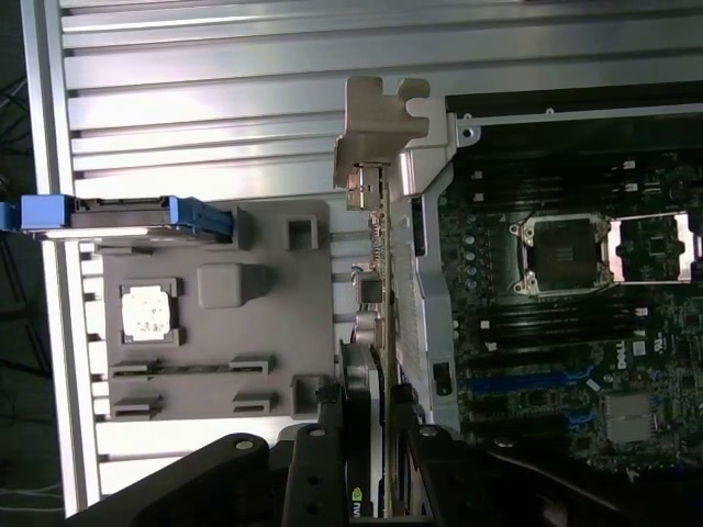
[request] What's the camera's distance to the surface at (x=432, y=453)?
(A) 96 mm
(B) 56 mm
(C) 164 mm
[reply] (A) 96 mm
[request] Tell me the distance between the surface at (x=104, y=380) and the surface at (x=289, y=37).
(A) 181 mm
(B) 386 mm
[reply] (B) 386 mm
[request] Estimate how far from the lens the empty processor socket at (x=566, y=255) is.
(A) 90 mm
(B) 406 mm
(C) 192 mm
(D) 861 mm
[reply] (B) 406 mm
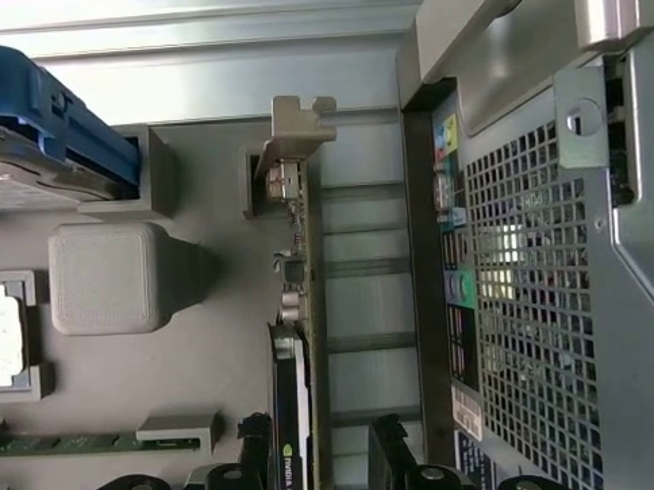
[request] What's the camera's distance to the case wall at (x=538, y=280)?
(A) 172 mm
(B) 267 mm
[reply] (A) 172 mm
[request] Tell me the distance between the surface at (x=4, y=27) and the case wall at (x=538, y=280).
(A) 619 mm
(B) 287 mm
(C) 1334 mm
[reply] (B) 287 mm
[request] Estimate how far from the lens the surface at (x=377, y=332) is.
(A) 445 mm
(B) 283 mm
[reply] (B) 283 mm
